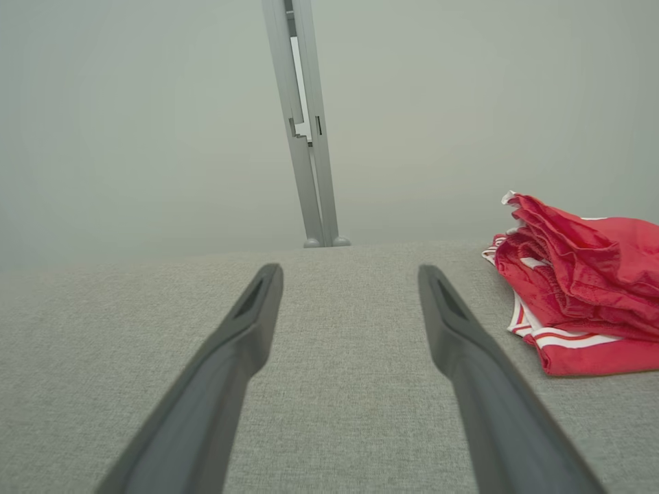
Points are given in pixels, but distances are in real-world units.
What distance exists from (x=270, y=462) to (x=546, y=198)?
2.327ft

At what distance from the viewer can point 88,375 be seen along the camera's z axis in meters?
0.286

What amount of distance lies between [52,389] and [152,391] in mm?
93

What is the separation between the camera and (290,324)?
310 mm

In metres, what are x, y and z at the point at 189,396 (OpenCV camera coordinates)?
(-0.027, 0.029, 0.065)

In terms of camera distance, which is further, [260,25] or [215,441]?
[260,25]

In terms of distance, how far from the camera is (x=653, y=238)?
293 mm

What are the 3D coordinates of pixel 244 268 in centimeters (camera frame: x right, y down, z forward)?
(-10.8, 2.8, 43.0)

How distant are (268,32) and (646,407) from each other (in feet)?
2.280

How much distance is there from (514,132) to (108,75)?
0.798 meters

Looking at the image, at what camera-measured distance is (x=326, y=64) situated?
0.608 metres

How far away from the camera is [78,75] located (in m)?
0.672

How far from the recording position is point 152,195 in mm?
785

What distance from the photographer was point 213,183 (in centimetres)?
75.1

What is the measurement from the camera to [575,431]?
197mm

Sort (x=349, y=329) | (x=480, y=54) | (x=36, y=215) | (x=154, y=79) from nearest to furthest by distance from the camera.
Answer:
(x=349, y=329), (x=480, y=54), (x=154, y=79), (x=36, y=215)

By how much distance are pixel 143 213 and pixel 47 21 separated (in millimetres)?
410

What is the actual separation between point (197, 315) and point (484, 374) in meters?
0.320

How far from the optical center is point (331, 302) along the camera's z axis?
13.10 inches

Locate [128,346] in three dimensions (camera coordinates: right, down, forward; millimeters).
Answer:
(-185, 92, 312)

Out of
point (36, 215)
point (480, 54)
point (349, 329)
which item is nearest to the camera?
point (349, 329)

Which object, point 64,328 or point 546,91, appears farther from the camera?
point 546,91

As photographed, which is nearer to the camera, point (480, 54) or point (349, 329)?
point (349, 329)
